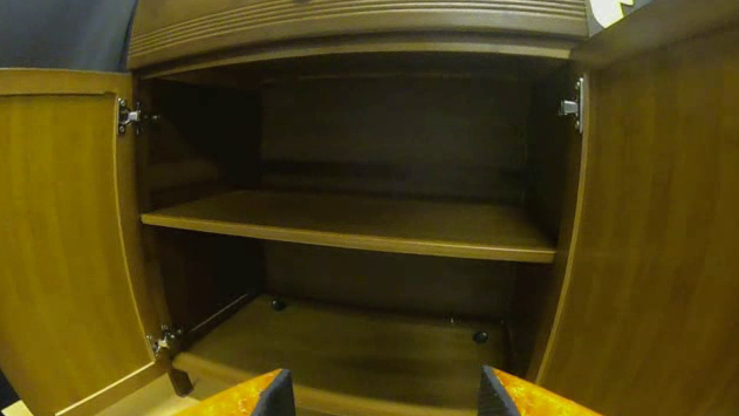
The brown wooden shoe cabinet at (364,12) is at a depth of 32 cm.
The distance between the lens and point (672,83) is 14 cm.
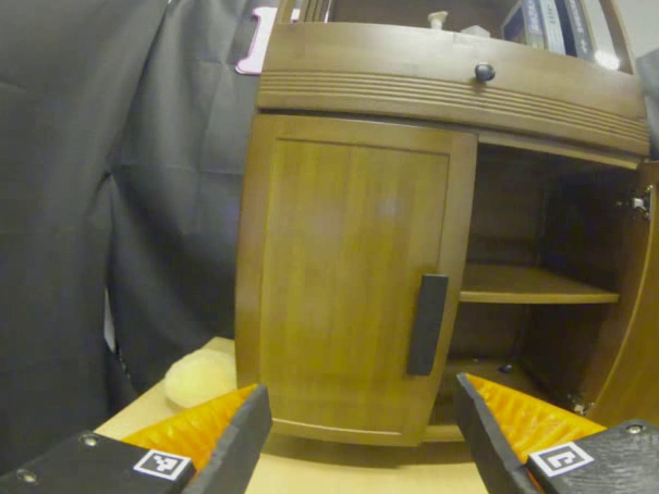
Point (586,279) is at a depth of 53 cm.
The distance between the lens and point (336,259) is 44 cm.
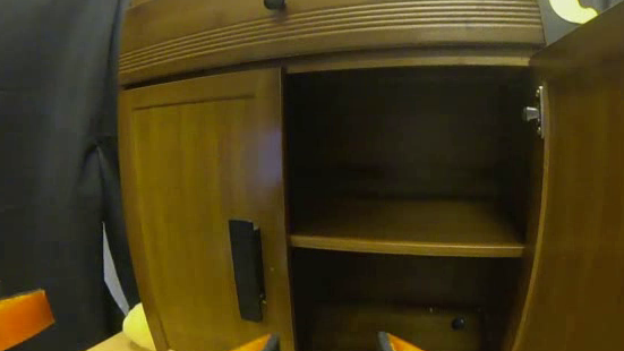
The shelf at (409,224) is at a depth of 43 cm.
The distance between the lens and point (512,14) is 29 cm.
